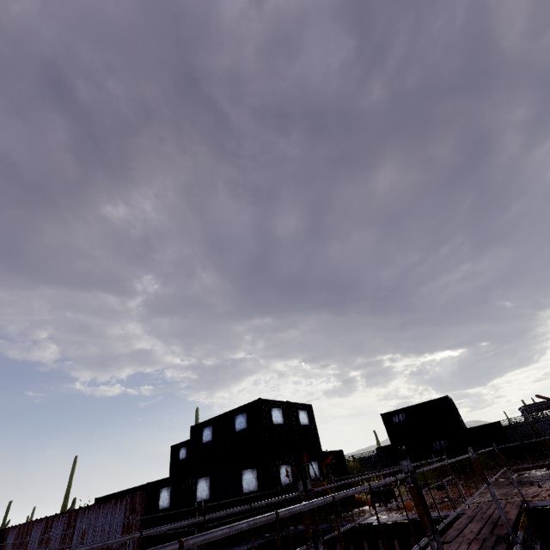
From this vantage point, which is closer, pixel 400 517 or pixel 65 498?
pixel 400 517

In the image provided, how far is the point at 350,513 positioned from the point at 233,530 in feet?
46.7

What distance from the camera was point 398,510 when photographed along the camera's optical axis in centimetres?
961

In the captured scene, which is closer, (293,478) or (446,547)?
(446,547)

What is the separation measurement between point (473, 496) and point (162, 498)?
13945mm

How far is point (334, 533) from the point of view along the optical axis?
3.73 meters

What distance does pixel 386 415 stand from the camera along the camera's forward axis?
25562mm

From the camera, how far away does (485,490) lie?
10.5m

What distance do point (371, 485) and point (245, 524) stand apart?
1.52 meters

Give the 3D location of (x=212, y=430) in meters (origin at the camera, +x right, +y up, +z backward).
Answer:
(-3.60, -9.02, -15.90)

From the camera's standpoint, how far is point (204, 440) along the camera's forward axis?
16078mm

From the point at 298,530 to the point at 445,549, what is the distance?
714 cm

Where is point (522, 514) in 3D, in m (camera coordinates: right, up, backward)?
(5.93, -5.73, -6.58)

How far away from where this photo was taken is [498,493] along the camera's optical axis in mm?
9305

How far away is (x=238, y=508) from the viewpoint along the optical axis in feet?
9.53

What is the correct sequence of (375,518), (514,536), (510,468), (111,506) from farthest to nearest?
(111,506), (375,518), (510,468), (514,536)

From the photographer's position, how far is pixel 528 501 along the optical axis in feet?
24.7

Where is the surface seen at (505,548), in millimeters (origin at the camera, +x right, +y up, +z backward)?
(3809, -4518, -4539)

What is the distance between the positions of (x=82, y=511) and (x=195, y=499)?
11.5 metres

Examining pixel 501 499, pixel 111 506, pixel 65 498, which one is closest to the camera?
pixel 501 499

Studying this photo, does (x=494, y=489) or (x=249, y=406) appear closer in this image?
(x=494, y=489)

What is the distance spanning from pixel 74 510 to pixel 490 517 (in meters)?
23.4

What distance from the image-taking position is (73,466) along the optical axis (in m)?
39.4
